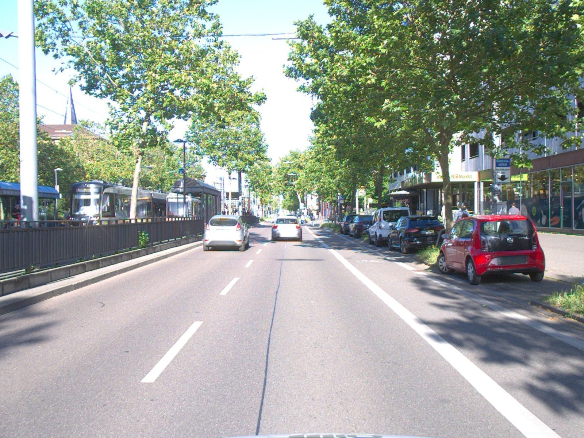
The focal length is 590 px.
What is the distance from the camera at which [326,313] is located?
9022 mm

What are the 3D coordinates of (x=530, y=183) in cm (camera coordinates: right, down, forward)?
(1758, -248, 4314)

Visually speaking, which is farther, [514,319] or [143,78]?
[143,78]

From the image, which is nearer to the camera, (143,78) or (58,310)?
(58,310)

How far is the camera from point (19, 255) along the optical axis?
10817 millimetres

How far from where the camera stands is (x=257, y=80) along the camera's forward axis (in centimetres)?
2155

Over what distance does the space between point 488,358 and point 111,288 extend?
7956 mm

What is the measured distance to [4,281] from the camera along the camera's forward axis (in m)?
9.98

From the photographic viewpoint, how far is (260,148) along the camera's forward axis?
56.5m

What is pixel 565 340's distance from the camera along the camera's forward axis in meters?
7.07

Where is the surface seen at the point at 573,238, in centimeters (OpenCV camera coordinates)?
(1174, 77, 2435)

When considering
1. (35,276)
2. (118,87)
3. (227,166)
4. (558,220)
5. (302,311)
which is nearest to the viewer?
(302,311)

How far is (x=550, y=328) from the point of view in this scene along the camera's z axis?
25.8 feet

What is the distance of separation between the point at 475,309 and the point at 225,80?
14.6 metres

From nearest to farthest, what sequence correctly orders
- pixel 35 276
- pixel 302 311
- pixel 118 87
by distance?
pixel 302 311 → pixel 35 276 → pixel 118 87

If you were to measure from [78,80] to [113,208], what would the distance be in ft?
62.3

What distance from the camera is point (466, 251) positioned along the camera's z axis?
44.5ft

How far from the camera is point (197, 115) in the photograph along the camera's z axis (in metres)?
21.4

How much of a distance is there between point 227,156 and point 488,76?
40374 millimetres

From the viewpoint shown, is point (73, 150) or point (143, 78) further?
point (73, 150)

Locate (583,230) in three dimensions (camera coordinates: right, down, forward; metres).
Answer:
(13.91, 0.53, 27.90)

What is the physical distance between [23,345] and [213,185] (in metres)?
34.8

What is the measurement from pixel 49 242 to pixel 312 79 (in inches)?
348
